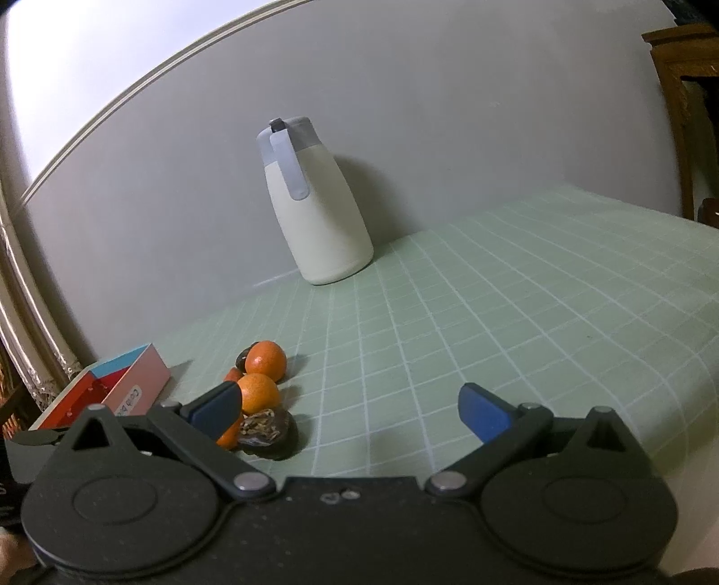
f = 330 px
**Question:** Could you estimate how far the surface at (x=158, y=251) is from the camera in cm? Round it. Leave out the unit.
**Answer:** 65

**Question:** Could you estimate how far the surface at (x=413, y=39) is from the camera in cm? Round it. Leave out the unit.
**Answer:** 48

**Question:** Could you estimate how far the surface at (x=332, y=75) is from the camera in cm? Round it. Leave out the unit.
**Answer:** 52

